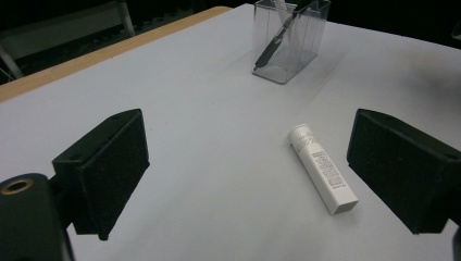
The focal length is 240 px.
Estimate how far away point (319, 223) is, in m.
0.192
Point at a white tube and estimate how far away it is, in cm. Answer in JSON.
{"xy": [333, 188], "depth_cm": 19.4}
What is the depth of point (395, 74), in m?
0.358
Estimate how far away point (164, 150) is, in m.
0.256
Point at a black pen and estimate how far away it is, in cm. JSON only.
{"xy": [263, 60], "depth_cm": 34.0}
